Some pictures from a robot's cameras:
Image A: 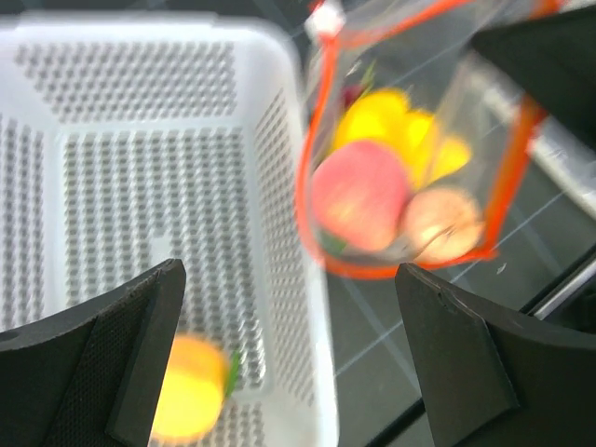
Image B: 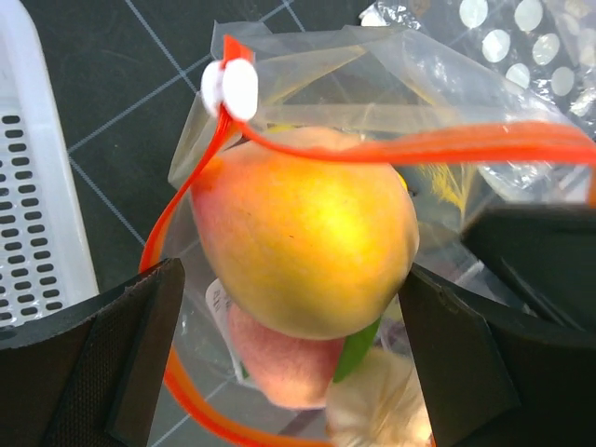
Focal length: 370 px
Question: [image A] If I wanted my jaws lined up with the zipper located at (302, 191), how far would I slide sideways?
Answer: 0.6 centimeters to the right

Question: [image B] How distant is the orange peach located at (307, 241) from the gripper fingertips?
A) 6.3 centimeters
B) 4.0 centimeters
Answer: B

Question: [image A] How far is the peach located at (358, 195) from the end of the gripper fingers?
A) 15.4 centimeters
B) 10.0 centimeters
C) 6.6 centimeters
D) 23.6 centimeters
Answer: B

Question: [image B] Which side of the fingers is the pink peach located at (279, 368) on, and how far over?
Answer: 0.5 centimeters to the left

